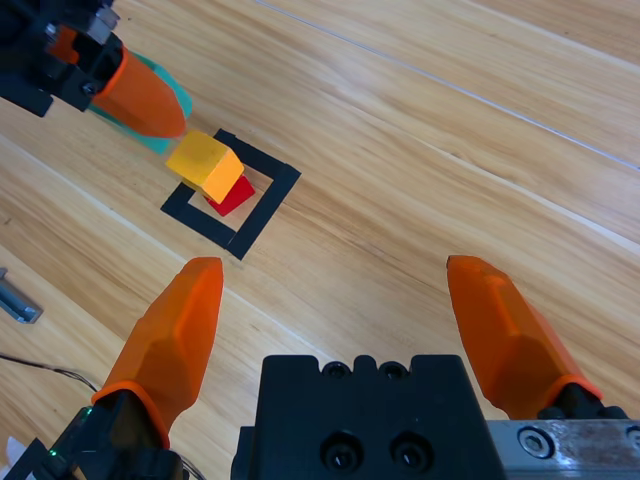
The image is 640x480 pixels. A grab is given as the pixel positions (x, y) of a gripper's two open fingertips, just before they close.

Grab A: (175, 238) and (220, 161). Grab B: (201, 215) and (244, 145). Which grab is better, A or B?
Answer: B

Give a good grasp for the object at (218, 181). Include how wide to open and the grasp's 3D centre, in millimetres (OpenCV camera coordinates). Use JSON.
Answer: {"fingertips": [[191, 206], [237, 146]], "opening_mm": 65, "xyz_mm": [-90, -62, 335]}

